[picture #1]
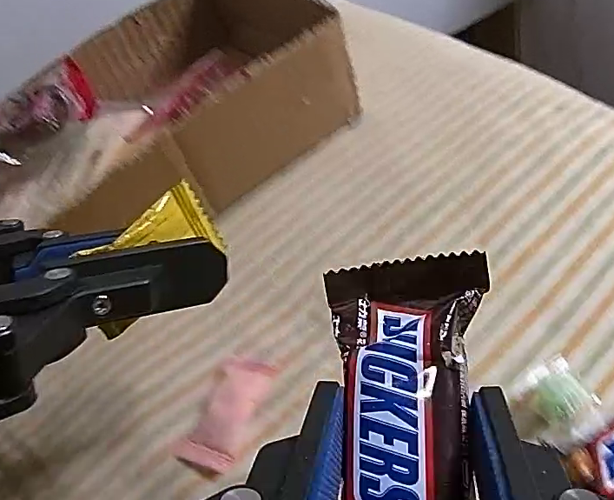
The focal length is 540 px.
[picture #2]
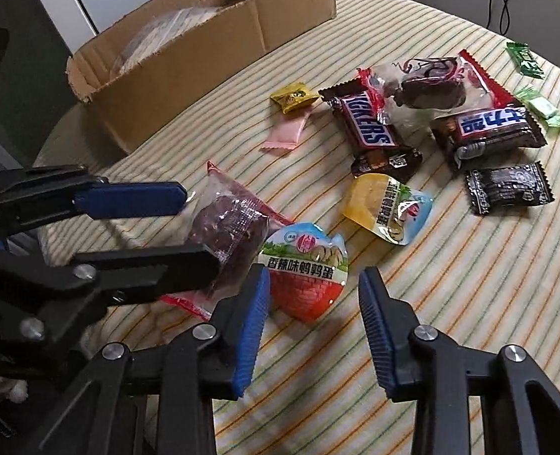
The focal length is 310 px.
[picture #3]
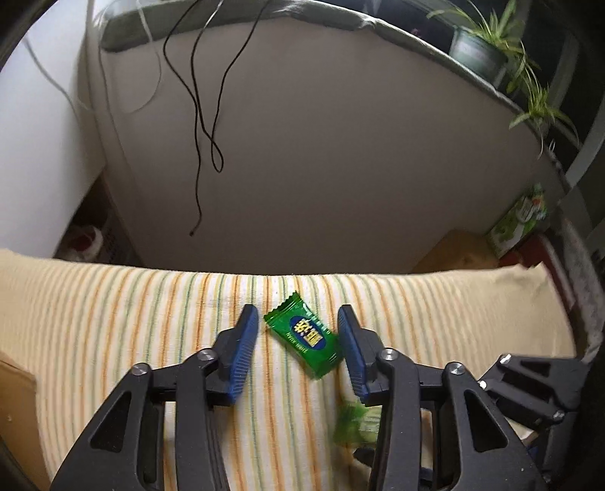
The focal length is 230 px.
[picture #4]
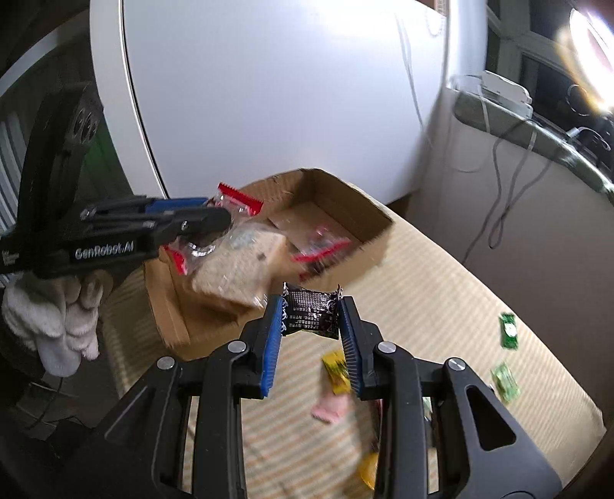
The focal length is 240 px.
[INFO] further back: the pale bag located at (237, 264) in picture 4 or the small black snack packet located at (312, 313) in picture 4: The pale bag
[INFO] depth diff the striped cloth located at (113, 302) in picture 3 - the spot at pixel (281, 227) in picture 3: -43.6 centimetres
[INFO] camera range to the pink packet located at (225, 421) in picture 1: 19.1 centimetres
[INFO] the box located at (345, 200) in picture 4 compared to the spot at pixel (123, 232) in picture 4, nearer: The spot at pixel (123, 232) in picture 4
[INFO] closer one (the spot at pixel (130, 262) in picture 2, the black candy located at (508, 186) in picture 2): The spot at pixel (130, 262) in picture 2
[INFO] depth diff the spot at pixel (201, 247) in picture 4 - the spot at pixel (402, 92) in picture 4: -21.6 centimetres
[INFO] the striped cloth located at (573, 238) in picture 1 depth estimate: 19.8 centimetres
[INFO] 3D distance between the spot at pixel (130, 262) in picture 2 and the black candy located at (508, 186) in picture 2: 17.9 centimetres
